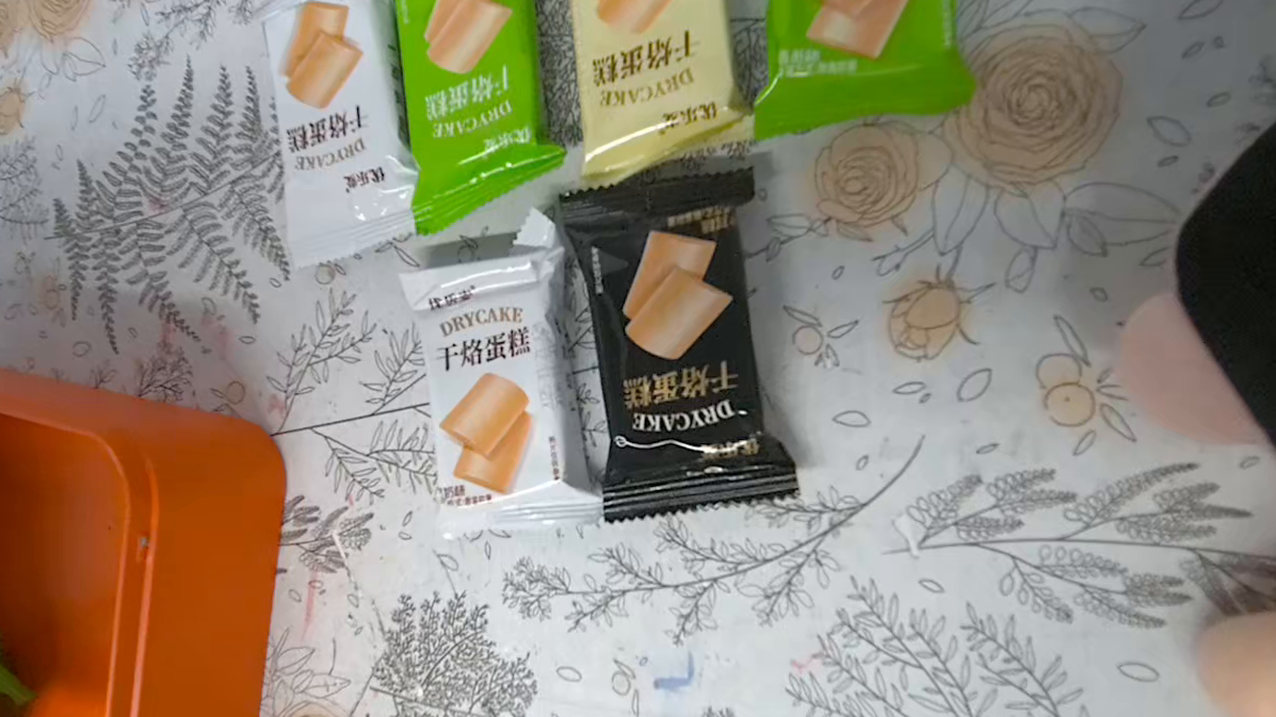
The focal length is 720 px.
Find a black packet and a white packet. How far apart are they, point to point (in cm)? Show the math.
Black packet: pixel (695, 453), depth: about 19.3 cm
White packet: pixel (489, 307), depth: about 21.4 cm
Offset across the image: about 7.0 cm
Depth offset = 21.4 - 19.3 = 2.1 cm
Distance = sqrt(offset across the image^2 + depth offset^2) = sqrt(7.0^2 + 2.1^2) = 7.3 cm
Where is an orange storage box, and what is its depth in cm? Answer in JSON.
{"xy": [77, 510], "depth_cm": 28.9}
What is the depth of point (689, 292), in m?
0.192
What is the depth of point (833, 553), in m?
0.194
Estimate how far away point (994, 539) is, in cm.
18.2
